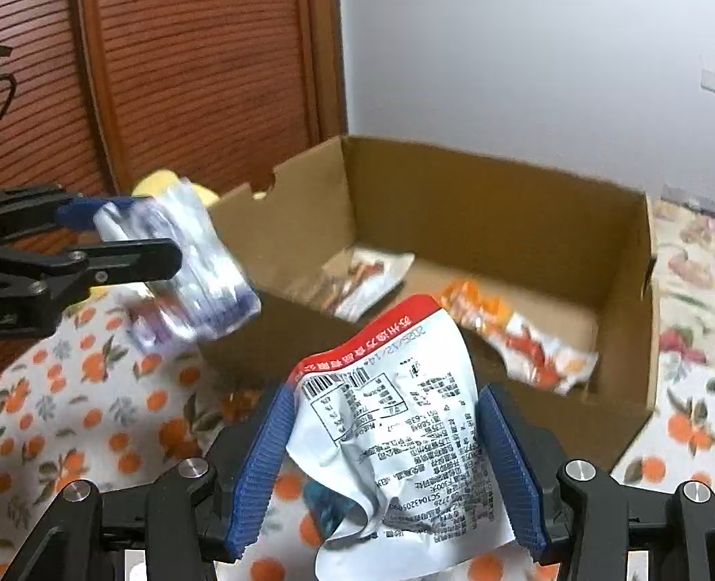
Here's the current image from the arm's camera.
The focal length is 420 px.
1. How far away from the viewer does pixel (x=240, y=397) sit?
The depth of pixel (x=240, y=397) is 11.7 inches.
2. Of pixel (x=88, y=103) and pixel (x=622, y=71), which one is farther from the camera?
Checking pixel (x=622, y=71) against pixel (x=88, y=103), the farther from the camera turns out to be pixel (x=622, y=71).
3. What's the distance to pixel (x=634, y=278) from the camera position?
Pixel (x=634, y=278) lies at roughly 9.4 inches from the camera.
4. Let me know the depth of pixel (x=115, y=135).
Relative to the camera, pixel (x=115, y=135) sits at a depth of 28.7 inches.
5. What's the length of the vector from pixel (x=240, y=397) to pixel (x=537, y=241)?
Taking depth into account, pixel (x=240, y=397) and pixel (x=537, y=241) are 11.2 inches apart.
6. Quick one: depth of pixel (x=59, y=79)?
Pixel (x=59, y=79) lies at roughly 23.5 inches from the camera.
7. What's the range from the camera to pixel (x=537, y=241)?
Along the camera's viewing axis, pixel (x=537, y=241) is 13.8 inches out.
